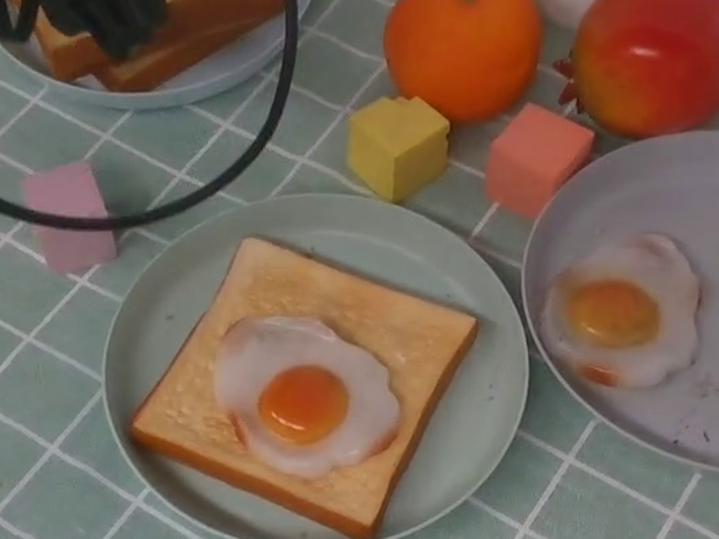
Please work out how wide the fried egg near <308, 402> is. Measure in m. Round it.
About 0.09 metres

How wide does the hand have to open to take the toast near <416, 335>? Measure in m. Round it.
About 0.11 metres

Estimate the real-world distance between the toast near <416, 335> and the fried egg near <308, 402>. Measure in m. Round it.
About 0.06 metres

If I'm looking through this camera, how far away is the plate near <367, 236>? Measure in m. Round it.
About 0.58 metres

